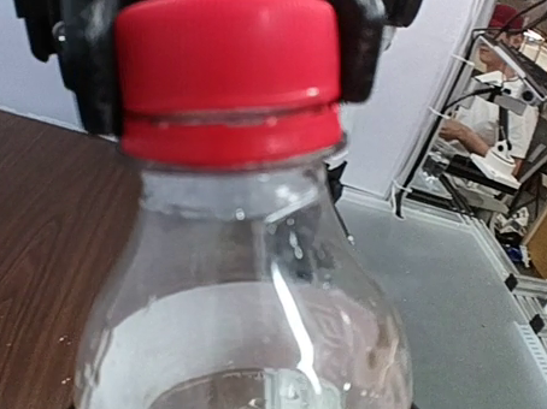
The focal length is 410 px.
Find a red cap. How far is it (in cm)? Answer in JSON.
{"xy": [229, 70], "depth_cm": 4.5}
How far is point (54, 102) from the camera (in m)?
0.737
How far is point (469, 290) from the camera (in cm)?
60.0
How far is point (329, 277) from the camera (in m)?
0.066
